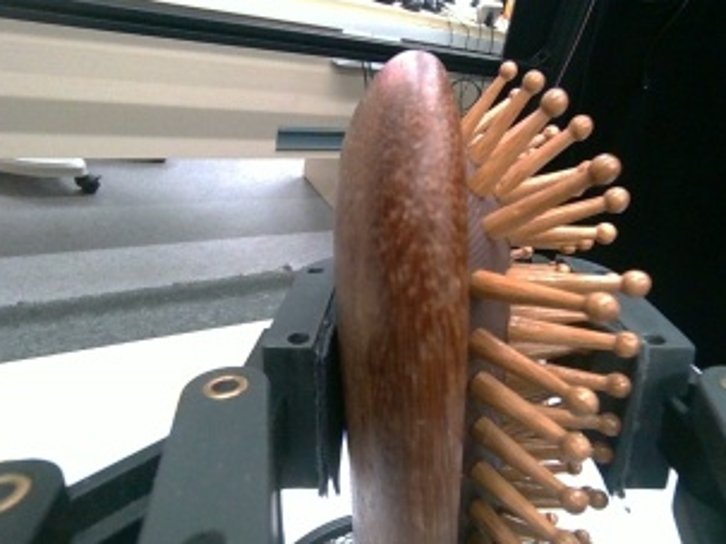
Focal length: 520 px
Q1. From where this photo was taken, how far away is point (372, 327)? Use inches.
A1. 3 in

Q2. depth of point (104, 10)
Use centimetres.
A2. 78 cm

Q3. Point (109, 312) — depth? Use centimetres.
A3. 127 cm

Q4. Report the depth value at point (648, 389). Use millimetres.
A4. 78 mm

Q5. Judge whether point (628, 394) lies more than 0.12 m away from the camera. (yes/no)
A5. no

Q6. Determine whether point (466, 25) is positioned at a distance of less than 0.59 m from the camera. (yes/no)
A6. no

